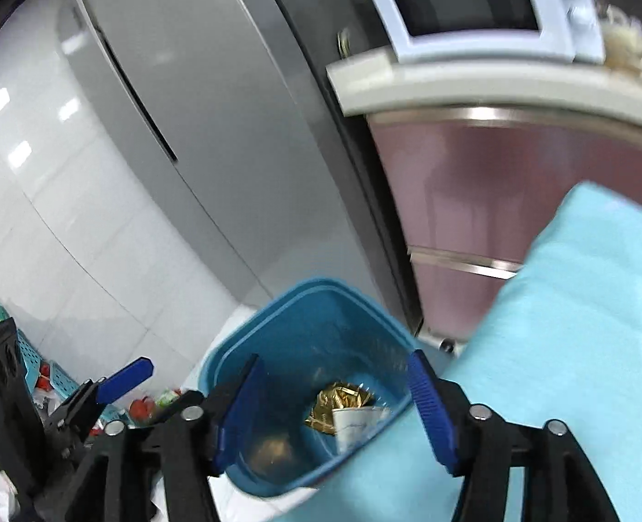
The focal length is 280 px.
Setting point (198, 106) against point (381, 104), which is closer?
point (381, 104)

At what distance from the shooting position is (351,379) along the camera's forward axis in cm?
39.9

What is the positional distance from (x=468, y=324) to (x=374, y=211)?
0.414 meters

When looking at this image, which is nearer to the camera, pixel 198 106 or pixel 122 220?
pixel 198 106

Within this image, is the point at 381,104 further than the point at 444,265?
No

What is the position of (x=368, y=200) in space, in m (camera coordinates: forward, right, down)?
(0.583, 0.099, -0.130)

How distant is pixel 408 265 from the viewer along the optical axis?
2.463 ft

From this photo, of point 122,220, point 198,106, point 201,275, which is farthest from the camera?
point 201,275

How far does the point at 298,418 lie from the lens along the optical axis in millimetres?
378

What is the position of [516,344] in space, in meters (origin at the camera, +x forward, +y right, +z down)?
(0.125, 0.109, 0.044)

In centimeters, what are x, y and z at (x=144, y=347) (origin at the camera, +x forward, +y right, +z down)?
(115.6, -88.7, 40.5)

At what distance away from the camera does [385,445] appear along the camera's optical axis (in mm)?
120

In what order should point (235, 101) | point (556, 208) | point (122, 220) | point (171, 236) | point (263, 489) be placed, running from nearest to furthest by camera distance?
point (263, 489) → point (556, 208) → point (235, 101) → point (122, 220) → point (171, 236)

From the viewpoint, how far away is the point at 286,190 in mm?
581

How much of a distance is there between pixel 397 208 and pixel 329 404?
0.402 m

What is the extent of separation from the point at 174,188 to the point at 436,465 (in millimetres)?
1026

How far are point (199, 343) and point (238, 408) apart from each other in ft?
4.961

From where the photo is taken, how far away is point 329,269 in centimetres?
72.4

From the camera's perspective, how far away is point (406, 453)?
112 millimetres

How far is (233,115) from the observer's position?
19.10 inches

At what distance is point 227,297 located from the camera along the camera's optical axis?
1480 millimetres

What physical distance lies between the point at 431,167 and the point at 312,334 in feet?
1.122

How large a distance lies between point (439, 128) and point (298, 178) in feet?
0.917
